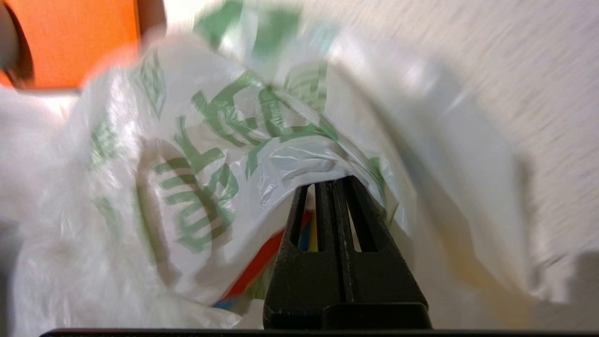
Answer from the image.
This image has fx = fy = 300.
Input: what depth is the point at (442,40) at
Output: 19.1 centimeters
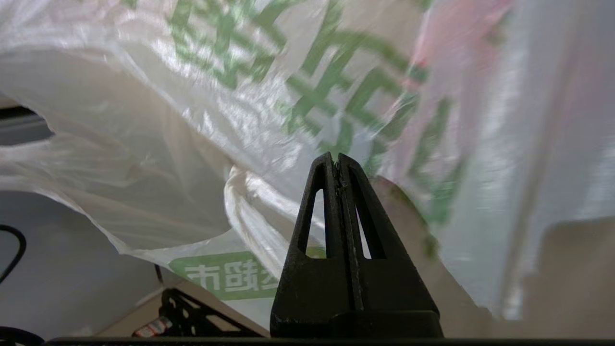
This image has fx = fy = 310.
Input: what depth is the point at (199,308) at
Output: 59.5 centimeters
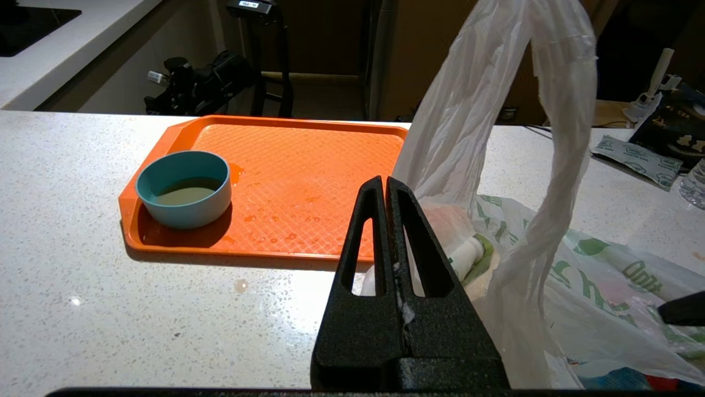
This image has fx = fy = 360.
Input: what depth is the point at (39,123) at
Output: 61.0 centimeters
